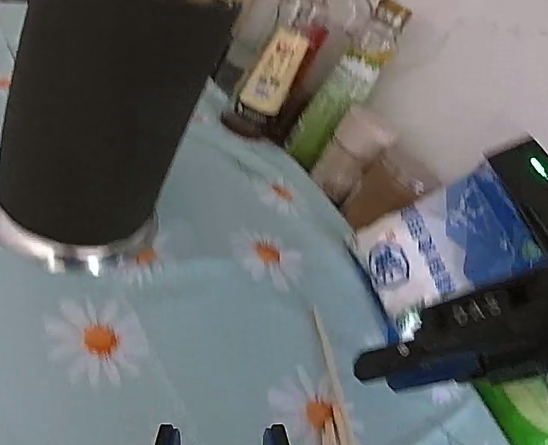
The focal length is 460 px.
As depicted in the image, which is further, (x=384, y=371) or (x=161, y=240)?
(x=161, y=240)

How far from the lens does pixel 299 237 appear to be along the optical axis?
38.9cm

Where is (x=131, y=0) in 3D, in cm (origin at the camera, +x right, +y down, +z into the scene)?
(-5.6, -9.7, 17.6)

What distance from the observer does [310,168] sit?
48.5 centimetres

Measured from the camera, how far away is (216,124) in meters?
0.49

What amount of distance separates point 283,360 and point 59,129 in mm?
185

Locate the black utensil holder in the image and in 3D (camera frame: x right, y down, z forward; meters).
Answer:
[102, 101], at (-0.077, -0.059, 0.202)

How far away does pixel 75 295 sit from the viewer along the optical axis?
239 millimetres

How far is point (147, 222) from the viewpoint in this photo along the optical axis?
300mm

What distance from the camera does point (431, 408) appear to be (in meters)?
0.31

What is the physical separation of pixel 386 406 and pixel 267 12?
0.45 metres

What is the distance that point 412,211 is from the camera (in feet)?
1.26

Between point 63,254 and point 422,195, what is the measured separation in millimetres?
293

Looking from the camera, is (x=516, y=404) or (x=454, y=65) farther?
(x=454, y=65)

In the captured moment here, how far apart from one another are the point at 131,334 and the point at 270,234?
0.534ft

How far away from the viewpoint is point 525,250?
32.9 cm

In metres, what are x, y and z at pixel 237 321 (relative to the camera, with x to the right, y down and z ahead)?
(-0.023, 0.061, 0.282)

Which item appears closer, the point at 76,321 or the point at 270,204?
the point at 76,321
